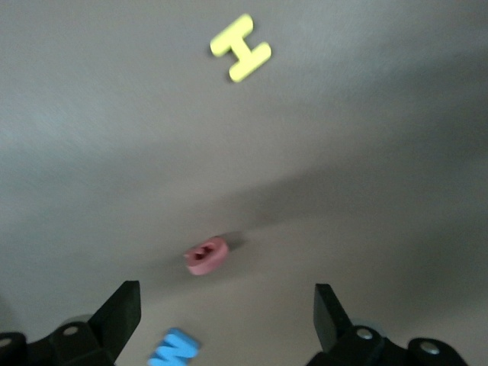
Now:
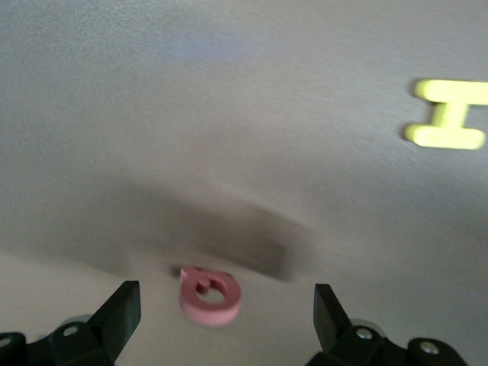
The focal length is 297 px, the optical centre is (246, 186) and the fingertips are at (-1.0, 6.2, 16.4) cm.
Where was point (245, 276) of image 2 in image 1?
[227, 230]
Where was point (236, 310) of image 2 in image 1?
[224, 251]
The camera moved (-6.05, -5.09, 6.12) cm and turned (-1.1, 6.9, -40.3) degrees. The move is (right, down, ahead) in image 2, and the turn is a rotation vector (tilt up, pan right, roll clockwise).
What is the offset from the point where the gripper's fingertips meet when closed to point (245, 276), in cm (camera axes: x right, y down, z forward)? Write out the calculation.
Match in image 1: (227, 230)
Lens distortion: small
Corrected for the turn = (227, 230) rotated by (1.1, -6.9, 40.3) degrees = (171, 190)
Shift in y = 190 - 276 = -86 px
Pixels from centre = 190 - 186 = 4 px
Depth = (focal length × move down - pixels from centre × move ahead) / shift = (297 × (-5.09) - 4 × 6.12) / (-86) = (-1511.73 - 24.48) / (-86) = -1536.21 / (-86) = 17.9 cm
Right of the camera = (x - centre x) × depth / focal length = (245 - 246) × 17.9 / 297 = -0.1 cm
Down from the camera = (y - centre y) × depth / focal length = (276 - 186) × 17.9 / 297 = 5.4 cm
From the fingertips = (right, down, depth) - fingertips = (-0.1, 5.4, 17.9) - (-1.0, 6.2, 16.4) = (0.9, -0.8, 1.5) cm
If I closed now, would that point be between the fingertips? maybe
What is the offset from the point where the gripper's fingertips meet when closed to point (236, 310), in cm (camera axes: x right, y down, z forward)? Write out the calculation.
Match in image 1: (224, 251)
Lens distortion: small
Corrected for the turn = (224, 251) rotated by (1.1, -6.9, 40.3) degrees = (155, 205)
Shift in y = 205 - 310 = -105 px
Pixels from centre = 205 - 186 = 19 px
Depth = (focal length × move down - pixels from centre × move ahead) / shift = (297 × (-5.09) - 19 × 6.12) / (-105) = (-1511.73 - 116.28) / (-105) = -1628.01 / (-105) = 15.5 cm
Right of the camera = (x - centre x) × depth / focal length = (236 - 246) × 15.5 / 297 = -0.5 cm
Down from the camera = (y - centre y) × depth / focal length = (310 - 186) × 15.5 / 297 = 6.5 cm
From the fingertips = (right, down, depth) - fingertips = (-0.5, 6.5, 15.5) - (-1.0, 6.2, 16.4) = (0.5, 0.3, -0.9) cm
If I closed now, would that point be between the fingertips? yes
